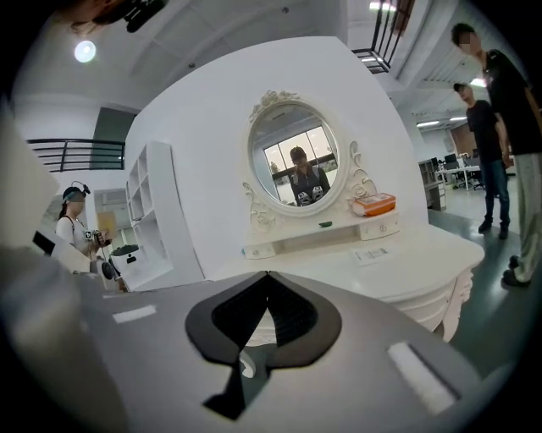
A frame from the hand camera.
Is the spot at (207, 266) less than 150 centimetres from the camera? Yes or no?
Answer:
yes
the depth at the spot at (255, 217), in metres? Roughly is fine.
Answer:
Roughly 0.71 metres.
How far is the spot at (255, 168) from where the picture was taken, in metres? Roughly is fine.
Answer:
It's 0.70 metres away.
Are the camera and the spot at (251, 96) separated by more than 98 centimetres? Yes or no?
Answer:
no
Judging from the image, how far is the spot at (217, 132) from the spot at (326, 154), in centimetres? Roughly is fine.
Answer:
Just about 72 centimetres.
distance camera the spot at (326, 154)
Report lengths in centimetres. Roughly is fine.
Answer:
Depth: 56 centimetres.
